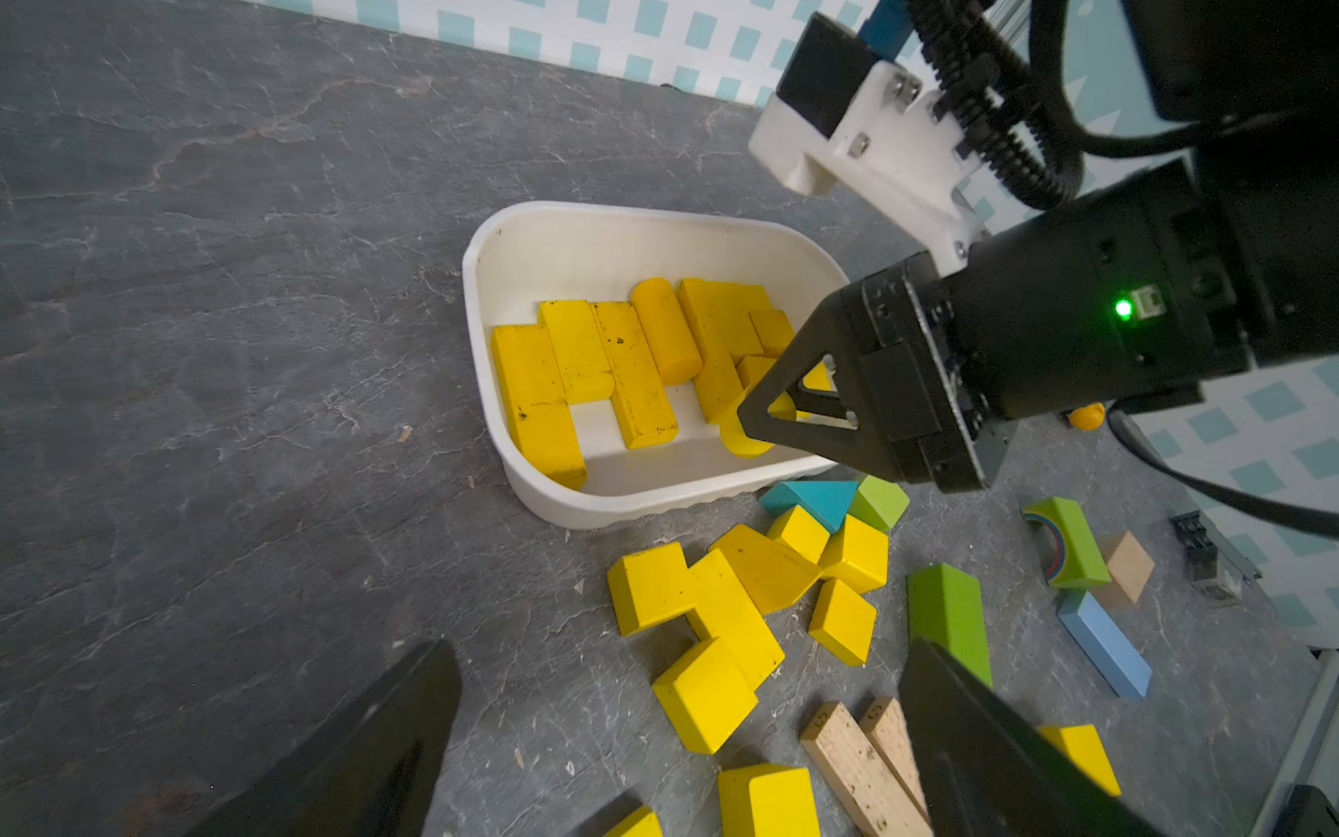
I'd like to know the width of the yellow cube at x=844, y=614. [inches] Leave out the unit.
1.4
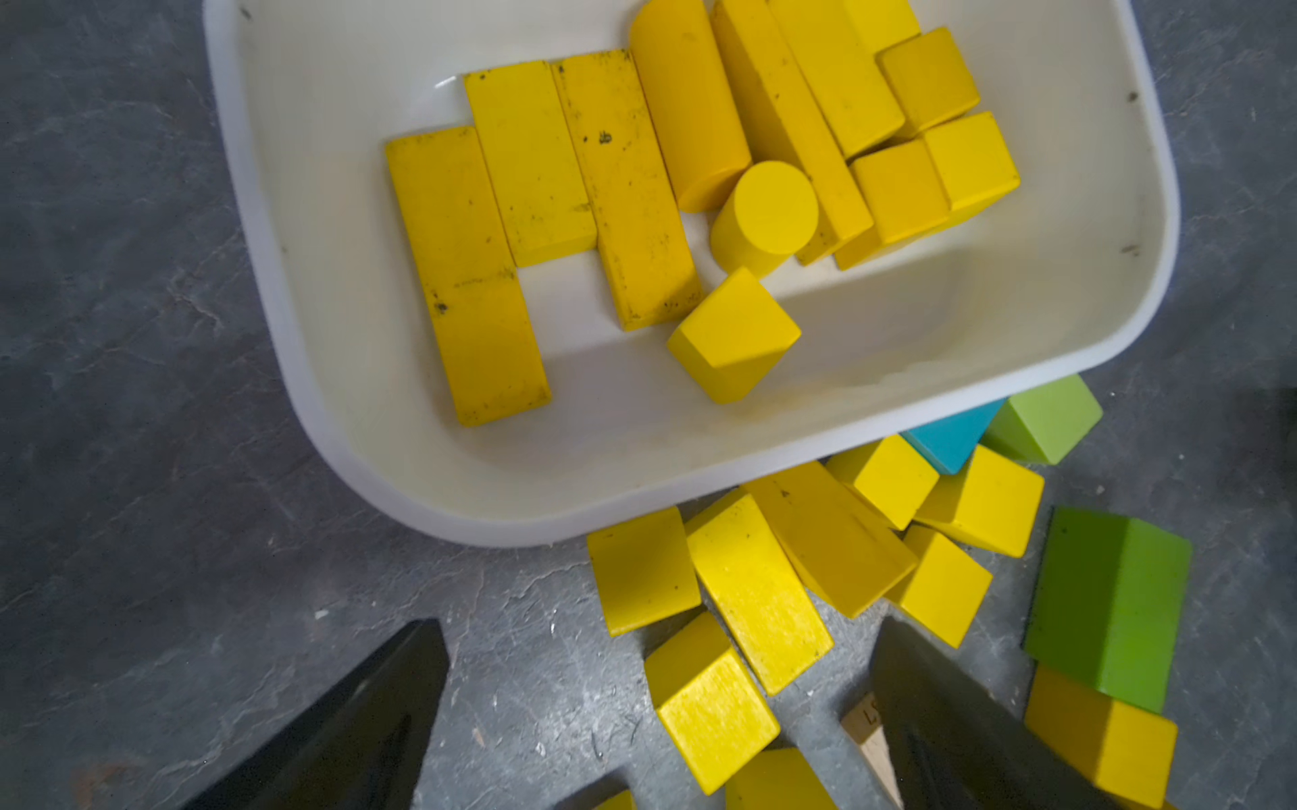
I'd like to know the width of the yellow block at x=488, y=349. [inches] Leave out the unit.
1.2
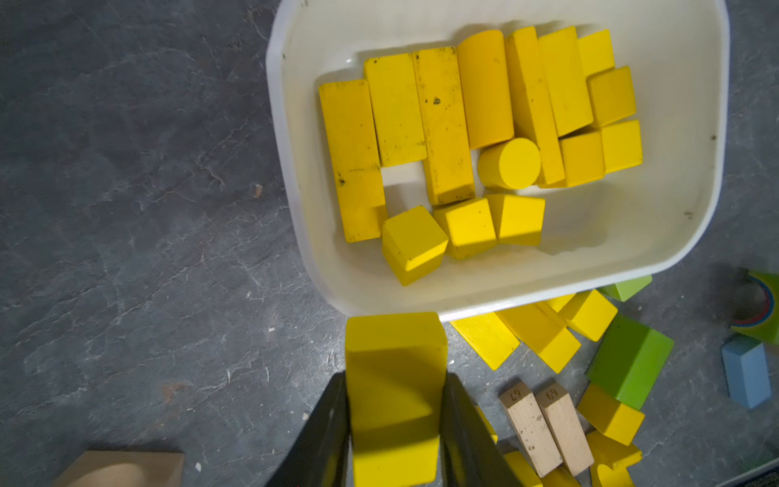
I'd like to know the width of the yellow building block at x=390, y=78. [inches] Leave out the unit.
1.1
